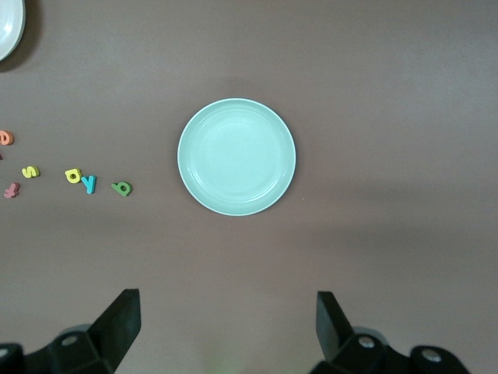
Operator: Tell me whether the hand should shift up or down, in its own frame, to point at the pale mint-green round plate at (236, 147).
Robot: Up.
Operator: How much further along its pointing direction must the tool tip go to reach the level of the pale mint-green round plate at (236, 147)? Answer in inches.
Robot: About 14.5 inches.
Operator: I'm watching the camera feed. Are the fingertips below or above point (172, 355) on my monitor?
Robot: Above.
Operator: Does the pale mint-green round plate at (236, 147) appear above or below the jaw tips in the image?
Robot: Above.
